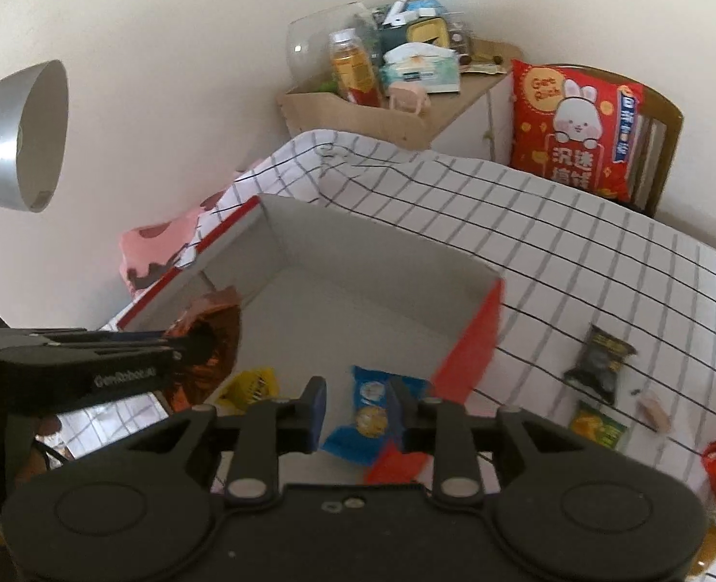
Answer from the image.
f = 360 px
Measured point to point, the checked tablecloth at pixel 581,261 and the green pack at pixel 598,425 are 0.194 m apart.
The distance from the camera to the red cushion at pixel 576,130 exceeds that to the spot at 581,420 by 0.472 m.
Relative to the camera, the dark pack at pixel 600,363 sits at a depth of 0.245 m.
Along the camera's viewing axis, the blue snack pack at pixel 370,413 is 0.260 m out.
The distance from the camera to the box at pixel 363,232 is 0.312 m.
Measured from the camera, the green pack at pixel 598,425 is 0.227 m away.
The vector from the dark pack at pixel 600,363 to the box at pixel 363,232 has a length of 0.235 m.
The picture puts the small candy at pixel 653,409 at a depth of 0.220 m.
